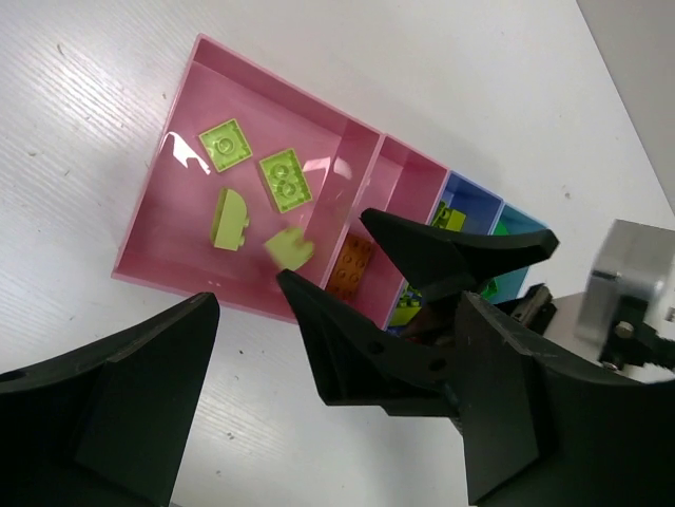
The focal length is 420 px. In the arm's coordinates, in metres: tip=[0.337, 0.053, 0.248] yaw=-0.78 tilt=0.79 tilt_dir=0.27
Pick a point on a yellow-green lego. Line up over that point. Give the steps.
Yellow-green lego: pixel (230, 219)
Spot straight below the gripper: (217, 228)
Gap right in the image ~ 0.010 m
Gap up in the image ~ 0.007 m
Image right, in the arm's axes = (cos(yaw), sin(yaw)) = (cos(-0.78), sin(-0.78)) = (0.711, -0.703)
Image up, in the arm's axes = (-sin(yaw), cos(yaw)) = (0.703, 0.711)
Move = gap right * image right + gap up * image up = 0.010 * (0.711, -0.703) + 0.007 * (0.703, 0.711) = (0.012, -0.002) m
Goal = tip + move = (0.337, 0.053) + (0.012, -0.002) = (0.349, 0.051) m
Distance to move = sqrt(0.012**2 + (-0.002)**2) = 0.012 m
Lined up to begin with (within 0.02 m)? 0.012 < 0.02, so yes
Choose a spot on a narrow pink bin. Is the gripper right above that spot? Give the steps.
Narrow pink bin: pixel (357, 169)
Spot straight below the gripper: (217, 228)
Gap right in the image ~ 0.111 m
Gap up in the image ~ 0.045 m
Image right, in the arm's axes = (cos(yaw), sin(yaw)) = (cos(-0.78), sin(-0.78)) = (0.711, -0.703)
Image up, in the arm's axes = (-sin(yaw), cos(yaw)) = (0.703, 0.711)
Move = gap right * image right + gap up * image up = 0.111 * (0.711, -0.703) + 0.045 * (0.703, 0.711) = (0.111, -0.046) m
Goal = tip + move = (0.337, 0.053) + (0.111, -0.046) = (0.448, 0.007) m
Distance to move = sqrt(0.111**2 + (-0.046)**2) = 0.120 m
Lined up (within 0.02 m)? 0.120 >= 0.02, so no
